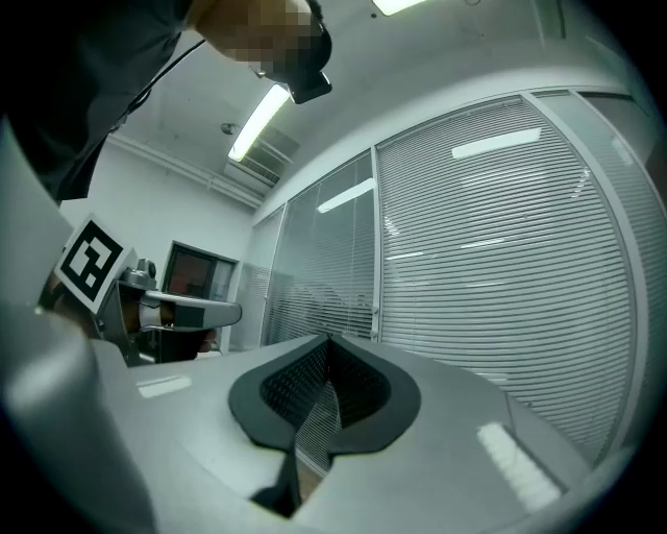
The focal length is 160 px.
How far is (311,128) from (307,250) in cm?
224.4

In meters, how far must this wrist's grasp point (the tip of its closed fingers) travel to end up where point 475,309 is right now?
0.56

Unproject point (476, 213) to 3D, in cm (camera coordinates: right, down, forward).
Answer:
(53.5, -19.0, 45.5)

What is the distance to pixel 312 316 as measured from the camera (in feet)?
3.04

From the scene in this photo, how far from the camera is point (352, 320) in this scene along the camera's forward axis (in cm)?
73.0

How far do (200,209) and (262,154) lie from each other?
1389 mm

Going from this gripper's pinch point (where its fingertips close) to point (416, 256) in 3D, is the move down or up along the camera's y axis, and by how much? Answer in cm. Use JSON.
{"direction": "up", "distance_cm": 8.5}

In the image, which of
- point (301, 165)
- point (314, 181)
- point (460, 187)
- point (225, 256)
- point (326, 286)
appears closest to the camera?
point (460, 187)

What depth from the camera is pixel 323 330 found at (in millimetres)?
835

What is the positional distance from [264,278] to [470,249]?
162.3 cm

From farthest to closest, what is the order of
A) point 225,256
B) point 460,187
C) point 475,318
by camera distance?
point 225,256 > point 460,187 > point 475,318

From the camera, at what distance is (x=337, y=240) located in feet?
3.12

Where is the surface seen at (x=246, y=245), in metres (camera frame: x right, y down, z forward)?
(-1.516, -0.318, 2.502)

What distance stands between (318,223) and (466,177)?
0.94 m

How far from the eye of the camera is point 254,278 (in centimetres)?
170.8

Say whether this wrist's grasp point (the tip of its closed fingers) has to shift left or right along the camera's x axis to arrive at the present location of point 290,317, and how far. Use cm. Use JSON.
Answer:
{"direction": "left", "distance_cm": 30.8}

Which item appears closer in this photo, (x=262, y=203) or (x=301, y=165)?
(x=301, y=165)

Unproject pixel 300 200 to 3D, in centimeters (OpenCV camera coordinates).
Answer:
(-33.2, -62.4, 147.2)

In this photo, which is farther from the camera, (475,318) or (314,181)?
(314,181)

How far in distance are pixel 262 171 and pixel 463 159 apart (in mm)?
2715

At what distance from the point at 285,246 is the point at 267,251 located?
1.268 ft

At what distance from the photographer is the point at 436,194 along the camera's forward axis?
23.18 inches

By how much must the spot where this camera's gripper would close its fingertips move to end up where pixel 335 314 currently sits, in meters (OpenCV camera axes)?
(0.011, 0.215, 0.705)

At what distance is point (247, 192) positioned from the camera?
7.967ft

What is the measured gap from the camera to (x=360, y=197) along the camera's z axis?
0.92 metres

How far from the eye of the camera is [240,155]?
1.42 meters

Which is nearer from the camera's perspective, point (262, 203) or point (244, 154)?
point (244, 154)
